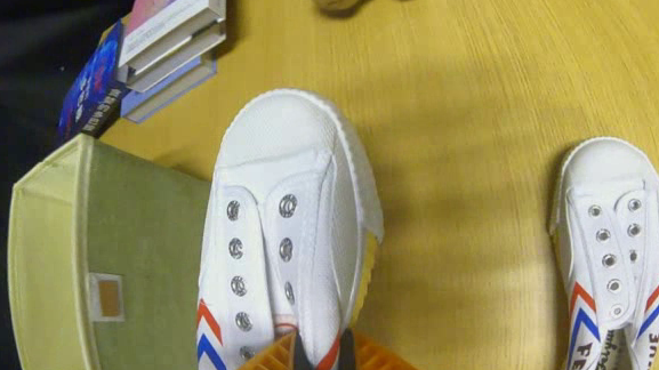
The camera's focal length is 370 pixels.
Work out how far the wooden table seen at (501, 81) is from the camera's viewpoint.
Approx. 28.8 cm
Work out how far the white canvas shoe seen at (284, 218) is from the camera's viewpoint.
Approx. 14.5 cm
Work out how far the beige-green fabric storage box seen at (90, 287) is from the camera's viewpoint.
Approx. 21.9 cm
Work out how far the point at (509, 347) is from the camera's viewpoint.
Approx. 23.9 cm
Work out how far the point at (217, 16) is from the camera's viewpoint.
Approx. 37.3 cm
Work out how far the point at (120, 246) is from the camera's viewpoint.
Approx. 25.6 cm
